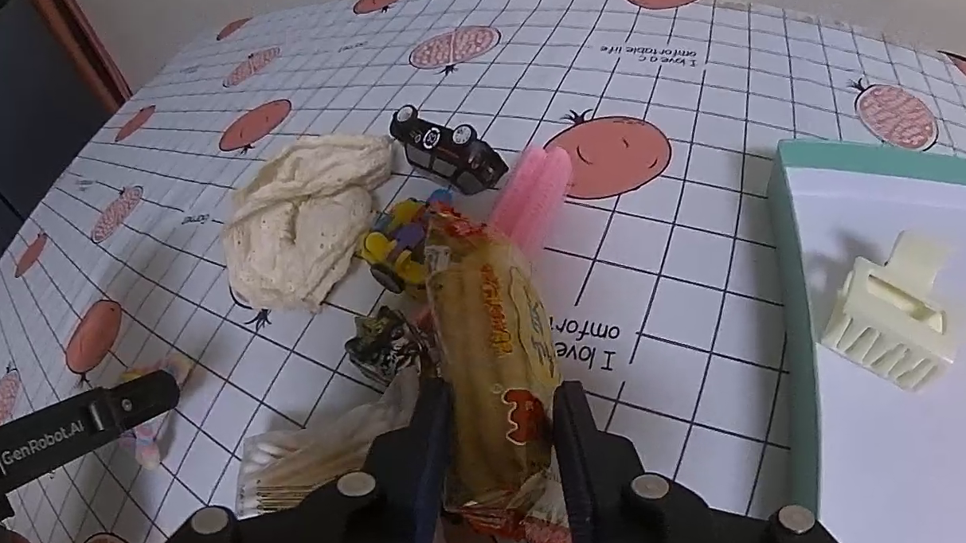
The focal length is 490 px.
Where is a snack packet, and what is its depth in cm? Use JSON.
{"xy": [498, 365], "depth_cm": 12.0}
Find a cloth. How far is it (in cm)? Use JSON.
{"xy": [295, 229], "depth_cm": 22.8}
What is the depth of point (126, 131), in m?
0.478
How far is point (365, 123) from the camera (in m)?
0.320
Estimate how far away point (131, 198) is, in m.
0.363
